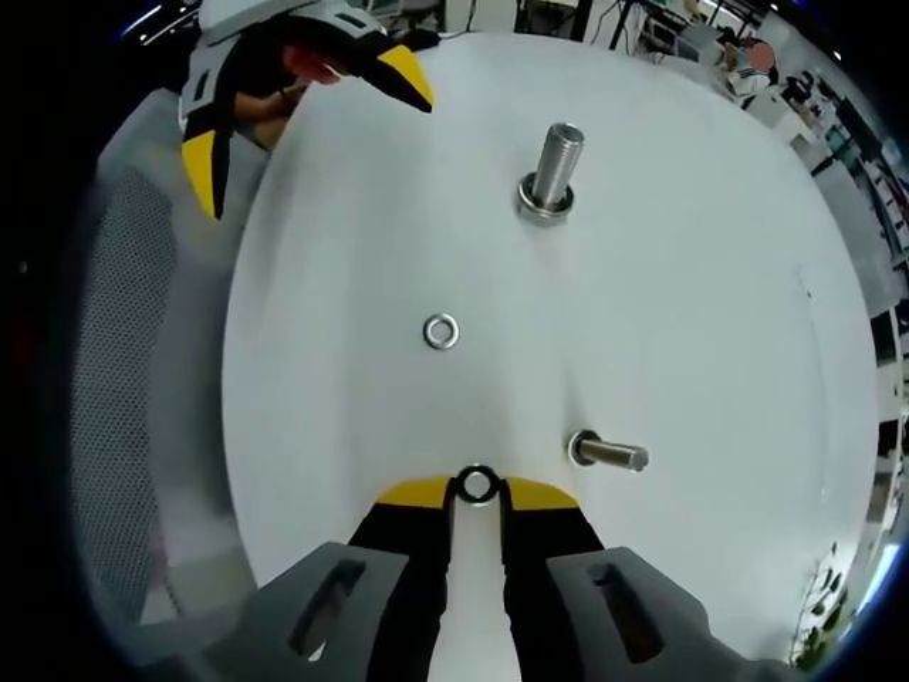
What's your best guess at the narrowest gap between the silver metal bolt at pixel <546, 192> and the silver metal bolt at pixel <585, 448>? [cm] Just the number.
12.0
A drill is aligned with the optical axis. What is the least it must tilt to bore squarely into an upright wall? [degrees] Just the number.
76
